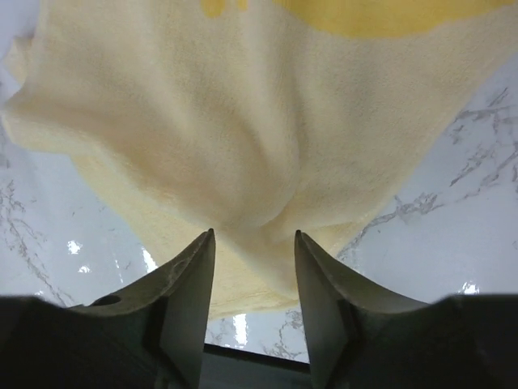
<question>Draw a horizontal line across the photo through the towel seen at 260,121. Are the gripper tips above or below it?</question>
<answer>below</answer>
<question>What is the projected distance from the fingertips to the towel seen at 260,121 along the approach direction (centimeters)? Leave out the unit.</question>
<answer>7.3</answer>
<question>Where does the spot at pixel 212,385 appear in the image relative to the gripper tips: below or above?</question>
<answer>below</answer>
